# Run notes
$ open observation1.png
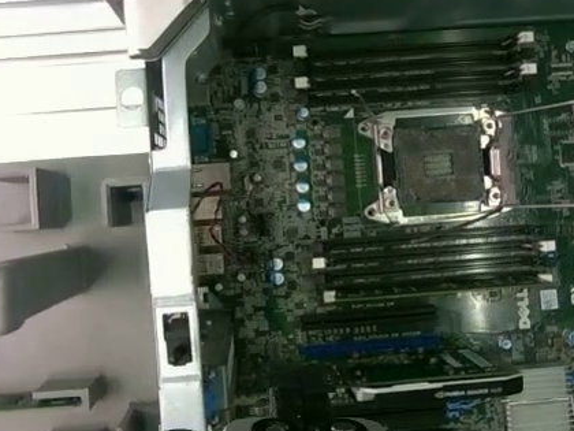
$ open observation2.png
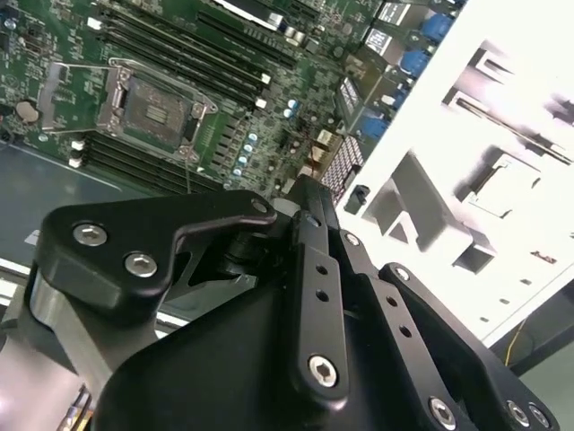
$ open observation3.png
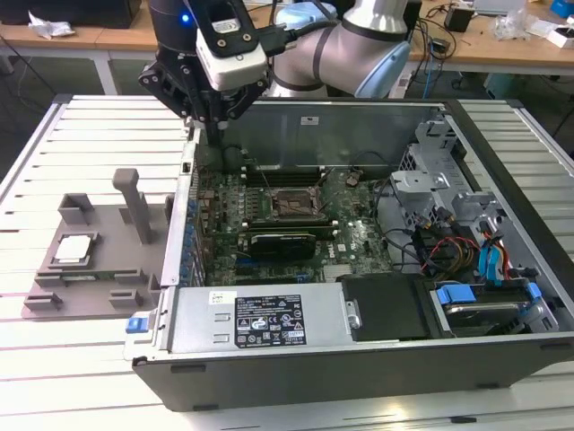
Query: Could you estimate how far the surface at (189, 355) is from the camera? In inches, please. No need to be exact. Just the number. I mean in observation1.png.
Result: 8
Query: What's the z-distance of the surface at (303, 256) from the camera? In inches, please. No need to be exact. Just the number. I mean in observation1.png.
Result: 14
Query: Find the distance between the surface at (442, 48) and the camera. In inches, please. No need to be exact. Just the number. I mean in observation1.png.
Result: 14
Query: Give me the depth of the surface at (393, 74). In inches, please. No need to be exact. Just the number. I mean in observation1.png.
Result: 14
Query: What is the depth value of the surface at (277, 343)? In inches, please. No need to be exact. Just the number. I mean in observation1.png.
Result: 14
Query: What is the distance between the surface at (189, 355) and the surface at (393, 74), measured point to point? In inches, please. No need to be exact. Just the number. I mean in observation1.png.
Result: 9
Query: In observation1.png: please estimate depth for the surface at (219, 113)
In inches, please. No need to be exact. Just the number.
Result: 14
